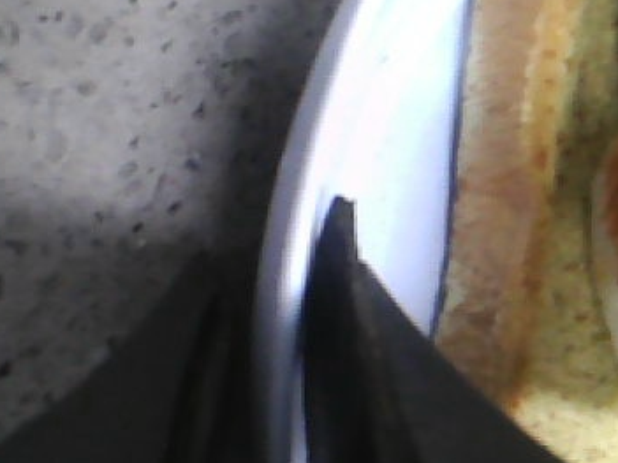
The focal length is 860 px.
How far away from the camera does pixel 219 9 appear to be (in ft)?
0.437

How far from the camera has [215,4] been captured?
133mm

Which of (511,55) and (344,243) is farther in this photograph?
(511,55)

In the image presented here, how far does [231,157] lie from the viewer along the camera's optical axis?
0.136 meters

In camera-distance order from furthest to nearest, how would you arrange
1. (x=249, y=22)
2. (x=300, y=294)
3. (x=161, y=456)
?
(x=249, y=22), (x=300, y=294), (x=161, y=456)

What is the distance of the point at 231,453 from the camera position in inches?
4.98

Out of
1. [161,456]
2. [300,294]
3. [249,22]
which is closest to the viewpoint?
[161,456]

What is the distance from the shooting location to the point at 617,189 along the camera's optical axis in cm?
14.2

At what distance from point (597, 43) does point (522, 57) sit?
1.5cm

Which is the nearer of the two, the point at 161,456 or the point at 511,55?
the point at 161,456

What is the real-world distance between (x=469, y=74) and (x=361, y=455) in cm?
8.1

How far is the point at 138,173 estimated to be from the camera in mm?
126

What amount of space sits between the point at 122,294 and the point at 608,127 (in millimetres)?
85

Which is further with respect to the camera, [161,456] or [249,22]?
[249,22]

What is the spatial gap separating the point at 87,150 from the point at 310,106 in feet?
0.110

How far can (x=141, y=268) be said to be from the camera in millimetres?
128

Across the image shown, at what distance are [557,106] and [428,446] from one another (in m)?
0.083

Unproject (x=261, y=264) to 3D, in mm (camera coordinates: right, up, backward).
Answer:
(-6, -4, -112)

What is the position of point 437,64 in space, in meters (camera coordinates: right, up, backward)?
(0.022, 0.029, -0.148)

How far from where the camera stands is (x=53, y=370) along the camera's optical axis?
0.121 metres

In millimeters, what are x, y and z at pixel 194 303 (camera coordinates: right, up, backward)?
(-14, -9, -105)

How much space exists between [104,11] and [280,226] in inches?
1.66

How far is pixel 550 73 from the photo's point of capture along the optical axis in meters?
0.142
